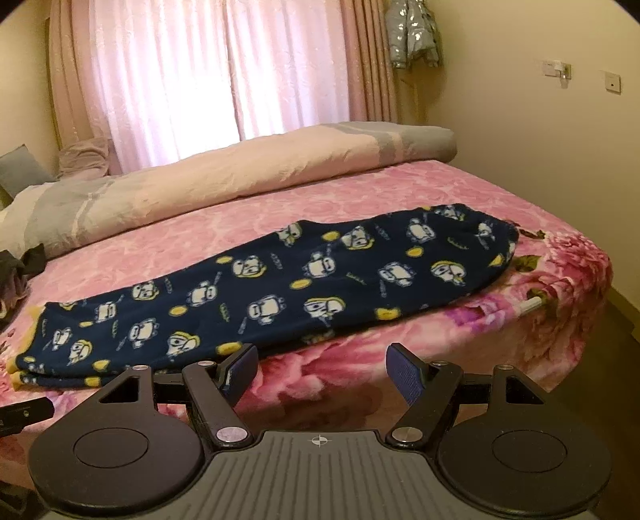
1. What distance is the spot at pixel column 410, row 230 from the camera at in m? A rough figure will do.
0.5
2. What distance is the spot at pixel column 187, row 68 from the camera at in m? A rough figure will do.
1.6
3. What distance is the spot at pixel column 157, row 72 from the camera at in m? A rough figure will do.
1.5
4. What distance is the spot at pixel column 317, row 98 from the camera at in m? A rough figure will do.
2.0
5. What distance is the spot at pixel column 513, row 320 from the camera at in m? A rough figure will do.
0.3
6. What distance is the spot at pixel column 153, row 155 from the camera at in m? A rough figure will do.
1.8
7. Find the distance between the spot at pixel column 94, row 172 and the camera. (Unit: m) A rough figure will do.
1.5
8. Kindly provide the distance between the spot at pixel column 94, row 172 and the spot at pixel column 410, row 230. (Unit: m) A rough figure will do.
2.1
